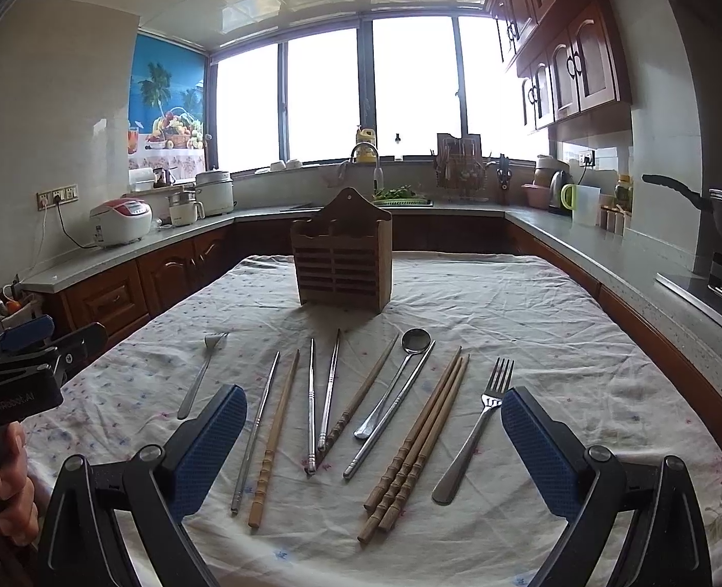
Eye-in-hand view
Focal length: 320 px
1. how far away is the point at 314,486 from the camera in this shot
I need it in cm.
Roughly 19.6 centimeters.
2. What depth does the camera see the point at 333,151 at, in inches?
About 84.2 inches from the camera.
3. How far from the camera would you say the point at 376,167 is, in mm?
The point at 376,167 sits about 1809 millimeters away.
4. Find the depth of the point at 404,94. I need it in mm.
Depth: 1883 millimeters.
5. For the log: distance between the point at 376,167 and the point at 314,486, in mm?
Roughly 1851 millimeters.
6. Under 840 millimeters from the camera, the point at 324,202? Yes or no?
no
